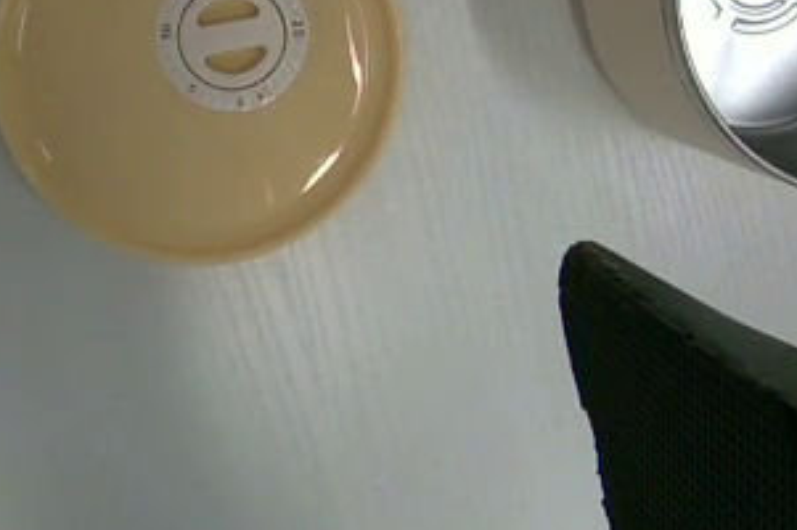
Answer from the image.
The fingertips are 153 mm off the table.
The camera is 297 mm above the table.
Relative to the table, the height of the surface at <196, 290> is 0 mm.
